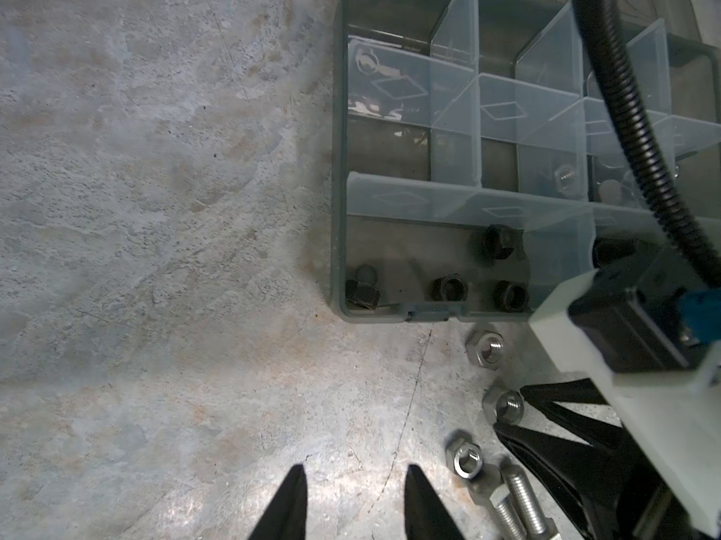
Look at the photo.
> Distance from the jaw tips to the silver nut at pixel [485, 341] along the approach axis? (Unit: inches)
About 5.1 inches.
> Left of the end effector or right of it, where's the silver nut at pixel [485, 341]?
Right.
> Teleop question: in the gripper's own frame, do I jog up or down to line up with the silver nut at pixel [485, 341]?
Down.
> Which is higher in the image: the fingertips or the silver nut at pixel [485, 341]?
The silver nut at pixel [485, 341].
